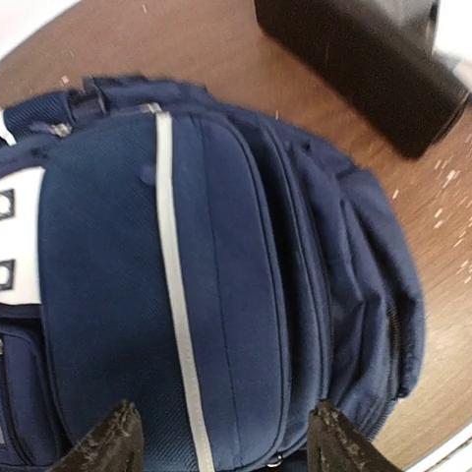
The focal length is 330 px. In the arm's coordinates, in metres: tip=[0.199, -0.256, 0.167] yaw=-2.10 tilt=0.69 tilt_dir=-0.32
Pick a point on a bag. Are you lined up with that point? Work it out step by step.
Bag: pixel (139, 240)
Spot straight below the gripper: (247, 382)
Error right in the image ≈ -0.062 m
Error up in the image ≈ 0.078 m
Image right, in the arm's axes = (cos(yaw), sin(yaw)) = (cos(-2.10), sin(-2.10)) = (-0.505, -0.863)
Image up, in the arm's axes = (-sin(yaw), cos(yaw)) = (0.863, -0.505)
Move = error right × image right + error up × image up = -0.062 × (-0.505, -0.863) + 0.078 × (0.863, -0.505) = (0.099, 0.014) m
Target = tip + move = (0.199, -0.256) + (0.099, 0.014) = (0.298, -0.242) m
Distance to move = √(0.099² + 0.014²) = 0.100 m
Lined up (within 0.02 m)? 0.100 ≥ 0.02, so no
